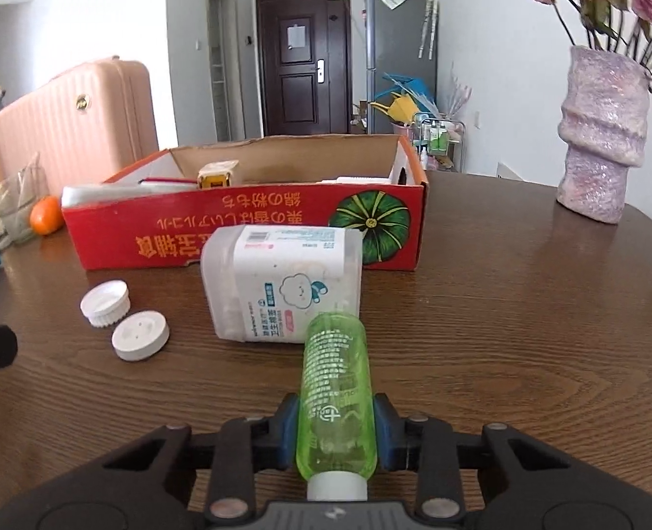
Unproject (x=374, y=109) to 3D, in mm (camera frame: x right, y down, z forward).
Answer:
(375, -1269, 2706)

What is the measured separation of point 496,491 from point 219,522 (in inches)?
2.28

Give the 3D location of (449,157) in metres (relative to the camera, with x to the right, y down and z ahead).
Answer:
(0.660, -0.603, 1.822)

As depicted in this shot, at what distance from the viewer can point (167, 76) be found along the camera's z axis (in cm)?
227.5

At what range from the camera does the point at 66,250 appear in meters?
0.368

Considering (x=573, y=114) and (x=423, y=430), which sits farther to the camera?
(x=573, y=114)

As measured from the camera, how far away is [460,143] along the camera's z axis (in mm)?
1841

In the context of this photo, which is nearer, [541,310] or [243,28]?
[541,310]

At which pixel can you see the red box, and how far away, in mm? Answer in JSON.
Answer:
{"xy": [250, 204], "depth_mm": 256}

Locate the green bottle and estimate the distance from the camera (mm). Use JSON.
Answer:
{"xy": [336, 394], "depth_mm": 123}

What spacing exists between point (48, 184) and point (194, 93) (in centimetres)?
272.8

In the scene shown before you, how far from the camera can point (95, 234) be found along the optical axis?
284mm

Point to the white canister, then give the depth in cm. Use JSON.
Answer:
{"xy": [287, 283], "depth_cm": 17.5}

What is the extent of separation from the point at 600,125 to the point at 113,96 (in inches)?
25.67

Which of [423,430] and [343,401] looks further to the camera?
[343,401]

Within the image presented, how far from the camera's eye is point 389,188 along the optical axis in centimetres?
24.0

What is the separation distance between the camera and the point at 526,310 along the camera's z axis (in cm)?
22.8

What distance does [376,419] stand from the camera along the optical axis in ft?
0.359

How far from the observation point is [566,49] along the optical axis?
0.701 metres

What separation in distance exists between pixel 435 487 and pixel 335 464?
0.052 metres
